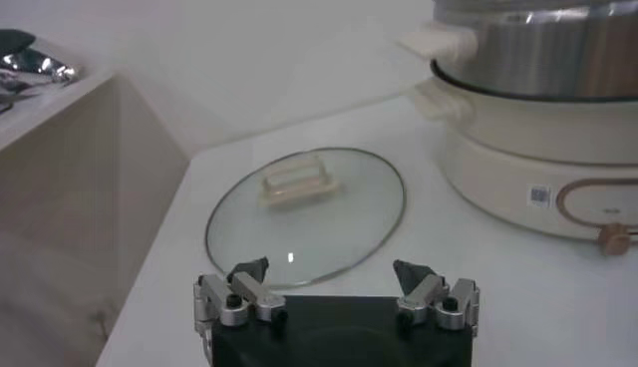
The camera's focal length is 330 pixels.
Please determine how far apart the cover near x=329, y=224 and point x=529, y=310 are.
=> approx 22.6 cm
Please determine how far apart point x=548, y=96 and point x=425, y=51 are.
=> approx 9.9 cm
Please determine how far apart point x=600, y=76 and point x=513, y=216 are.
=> approx 15.4 cm
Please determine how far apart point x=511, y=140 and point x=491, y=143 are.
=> approx 2.2 cm
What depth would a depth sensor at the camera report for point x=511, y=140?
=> It's 28.8 cm away.
